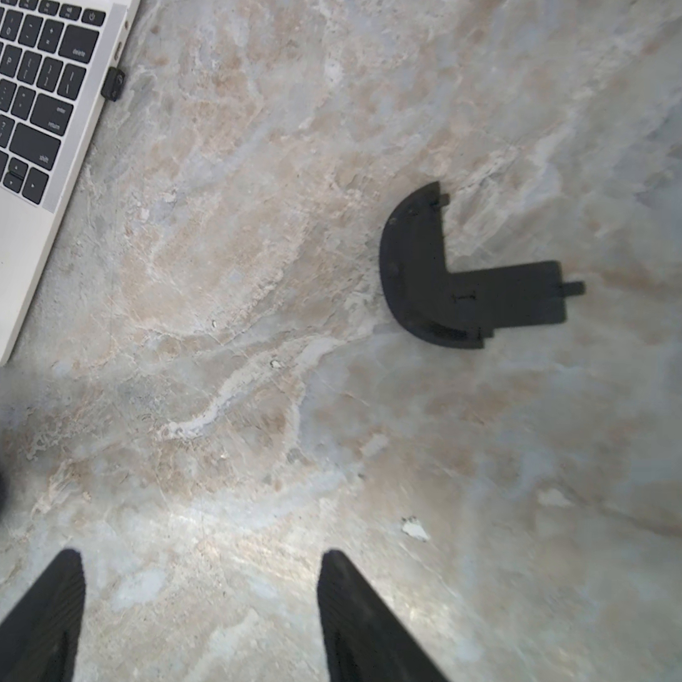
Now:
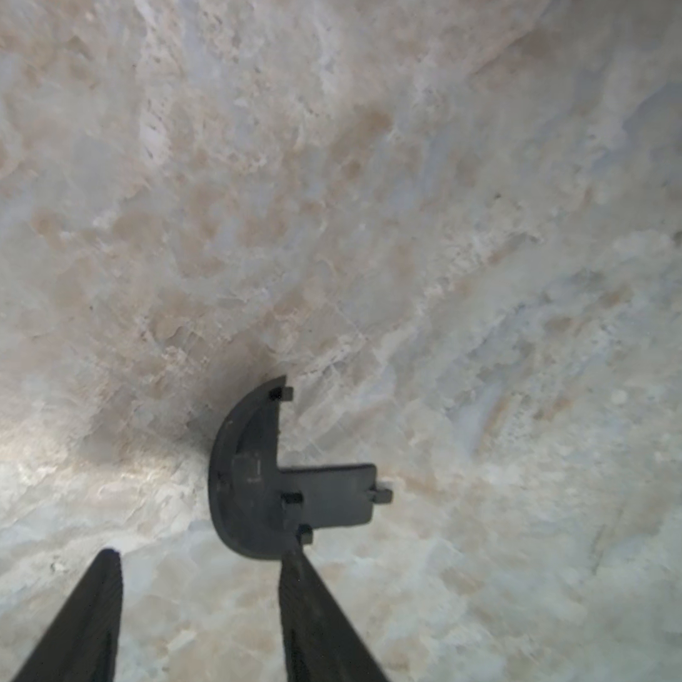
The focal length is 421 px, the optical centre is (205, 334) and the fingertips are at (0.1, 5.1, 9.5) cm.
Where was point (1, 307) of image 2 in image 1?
[249, 187]
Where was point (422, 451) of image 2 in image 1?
[616, 241]
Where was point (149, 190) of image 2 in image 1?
[331, 99]
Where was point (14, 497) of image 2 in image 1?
[249, 309]
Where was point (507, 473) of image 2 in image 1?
out of view
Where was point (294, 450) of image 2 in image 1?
[463, 255]
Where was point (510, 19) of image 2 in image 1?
out of view
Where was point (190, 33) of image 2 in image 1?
[351, 11]
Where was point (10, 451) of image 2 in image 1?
[248, 276]
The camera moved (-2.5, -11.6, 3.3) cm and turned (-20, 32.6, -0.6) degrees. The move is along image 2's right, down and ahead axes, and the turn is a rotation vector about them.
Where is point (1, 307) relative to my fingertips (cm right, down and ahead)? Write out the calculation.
Same point in image 1: (249, 187)
Lens distortion: small
Without the rotation = (249, 187) rotated by (20, -32.6, 0.6) degrees = (-27, -50)
Disparity in y = -50 - 307 = -357 px
Pixels from centre = -50 - 334 = -384 px
Depth = (focal length * move down - pixels from centre * move ahead) / disparity = (421 * (-11.6) - (-384) * 3.3) / (-357) = (-4883.6 - (-1267.2)) / (-357) = -3616.4 / (-357) = 10.1 cm
Right of the camera = (x - centre x) * depth / focal length = (1 - 205) * 10.1 / 421 = -4.9 cm
Down from the camera = (y - centre y) * depth / focal length = (307 - 334) * 10.1 / 421 = -0.6 cm
From the fingertips = (right, down, depth) - fingertips = (-4.9, -0.6, 10.1) - (0.1, 5.1, 9.5) = (-5.0, -5.7, 0.6) cm
If I closed now, would that point be between the fingertips? no
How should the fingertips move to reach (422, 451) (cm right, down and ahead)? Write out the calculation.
Same point in image 1: (616, 241)
Lens distortion: small
Without the rotation = (616, 241) rotated by (20, -32.6, 0.6) degrees = (315, 123)
Disparity in y = 123 - 451 = -328 px
Pixels from centre = 123 - 334 = -211 px
Depth = (focal length * move down - pixels from centre * move ahead) / disparity = (421 * (-11.6) - (-211) * 3.3) / (-328) = (-4883.6 - (-696.3)) / (-328) = -4187.3 / (-328) = 12.8 cm
Right of the camera: about 6.7 cm
Down from the camera: about 3.3 cm
From the fingertips = (right, down, depth) - fingertips = (6.7, 3.3, 12.8) - (0.1, 5.1, 9.5) = (6.6, -1.8, 3.3) cm
If I closed now, would that point be between the fingertips? no
